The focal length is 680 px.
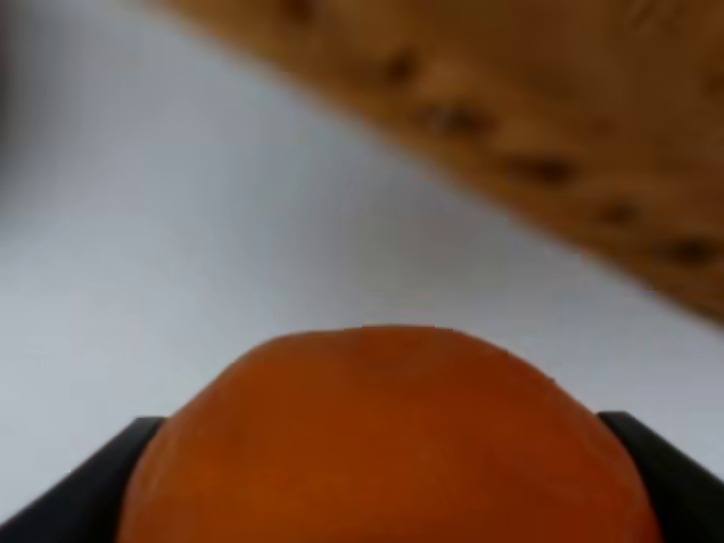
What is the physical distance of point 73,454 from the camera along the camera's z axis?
0.101 m

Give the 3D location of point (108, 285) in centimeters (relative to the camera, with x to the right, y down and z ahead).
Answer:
(-6.6, 0.4, 18.0)

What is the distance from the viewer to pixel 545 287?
0.613 ft

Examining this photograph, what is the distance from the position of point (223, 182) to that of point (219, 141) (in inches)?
0.40

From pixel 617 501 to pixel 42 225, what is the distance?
0.148 m

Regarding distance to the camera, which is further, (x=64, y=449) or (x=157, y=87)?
(x=64, y=449)

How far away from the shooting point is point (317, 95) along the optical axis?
16.5cm

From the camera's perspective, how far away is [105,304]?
7.15 inches

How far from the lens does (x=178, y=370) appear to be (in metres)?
0.189

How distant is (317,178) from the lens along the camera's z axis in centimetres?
17.3

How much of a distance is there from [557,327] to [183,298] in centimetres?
10.2

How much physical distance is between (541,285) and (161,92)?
0.109 metres

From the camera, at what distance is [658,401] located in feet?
0.656

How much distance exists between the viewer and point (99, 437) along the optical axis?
0.107 m

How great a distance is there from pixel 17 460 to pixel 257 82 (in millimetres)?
126

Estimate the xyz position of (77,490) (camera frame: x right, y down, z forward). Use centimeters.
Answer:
(-4.0, 3.1, 9.8)

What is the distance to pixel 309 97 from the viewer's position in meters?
0.166

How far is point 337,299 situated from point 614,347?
7.9 centimetres

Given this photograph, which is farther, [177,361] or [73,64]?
[177,361]

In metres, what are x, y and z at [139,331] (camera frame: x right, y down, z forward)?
(-0.060, 0.016, 0.185)
